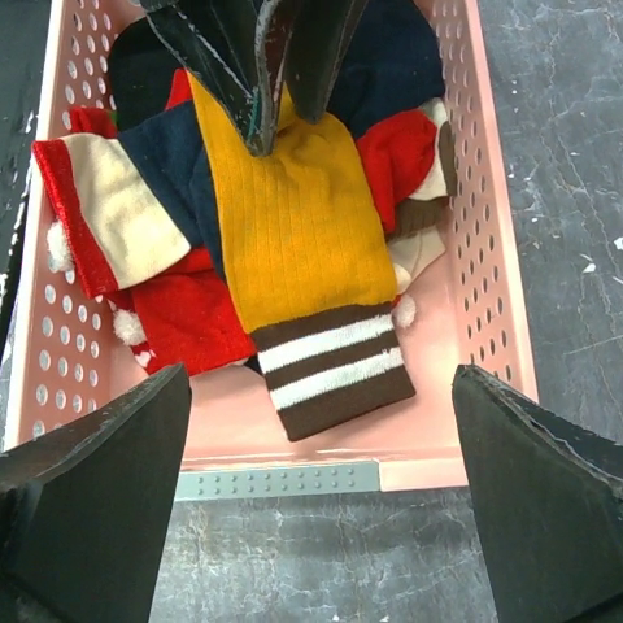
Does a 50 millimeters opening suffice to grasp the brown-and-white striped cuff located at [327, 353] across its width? no
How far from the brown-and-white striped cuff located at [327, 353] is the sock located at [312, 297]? approx. 31 millimeters
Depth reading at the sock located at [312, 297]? approx. 274 millimeters
